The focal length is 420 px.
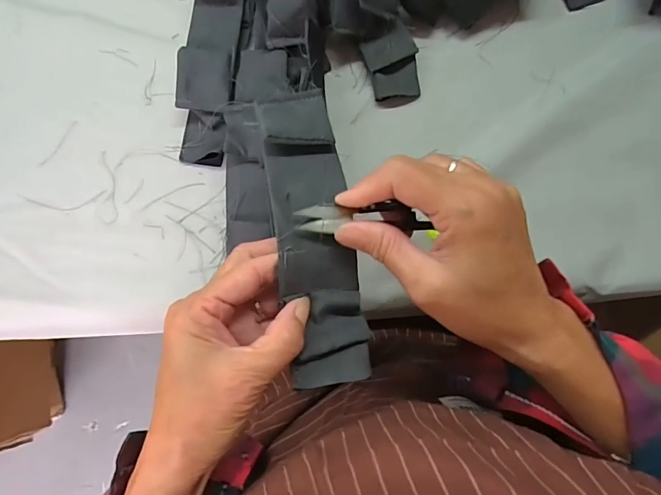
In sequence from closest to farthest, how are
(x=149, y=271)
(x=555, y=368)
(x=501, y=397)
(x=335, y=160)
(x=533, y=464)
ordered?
1. (x=533, y=464)
2. (x=555, y=368)
3. (x=335, y=160)
4. (x=501, y=397)
5. (x=149, y=271)

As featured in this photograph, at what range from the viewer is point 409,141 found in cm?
38.4

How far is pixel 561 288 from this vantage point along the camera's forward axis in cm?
23.9

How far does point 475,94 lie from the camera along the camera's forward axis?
0.383 meters

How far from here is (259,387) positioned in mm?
206

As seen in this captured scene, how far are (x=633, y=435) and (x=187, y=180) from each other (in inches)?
14.22

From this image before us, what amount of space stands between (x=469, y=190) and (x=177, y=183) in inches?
10.53

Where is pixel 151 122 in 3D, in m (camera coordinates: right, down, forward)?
(-0.164, -0.115, 0.383)

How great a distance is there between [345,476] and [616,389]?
14.6 cm

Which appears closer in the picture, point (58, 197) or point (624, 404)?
point (624, 404)

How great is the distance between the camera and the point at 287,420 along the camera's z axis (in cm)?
34.6

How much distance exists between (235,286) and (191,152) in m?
0.200

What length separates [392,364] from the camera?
0.394 m

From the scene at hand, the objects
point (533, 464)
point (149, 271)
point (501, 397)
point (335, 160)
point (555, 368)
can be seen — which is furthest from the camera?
point (149, 271)

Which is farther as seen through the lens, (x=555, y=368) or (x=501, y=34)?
(x=501, y=34)

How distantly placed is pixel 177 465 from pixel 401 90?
0.334m

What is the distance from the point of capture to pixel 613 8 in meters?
0.393

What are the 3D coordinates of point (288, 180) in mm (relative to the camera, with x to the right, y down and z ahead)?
(-25, -39, 247)

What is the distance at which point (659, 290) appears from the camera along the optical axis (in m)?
0.366

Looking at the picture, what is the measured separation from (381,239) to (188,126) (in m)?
0.246

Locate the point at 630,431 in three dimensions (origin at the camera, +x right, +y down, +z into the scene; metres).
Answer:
(0.157, 0.096, 0.220)

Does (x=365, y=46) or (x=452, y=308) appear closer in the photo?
(x=452, y=308)

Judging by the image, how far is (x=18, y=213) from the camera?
14.34 inches
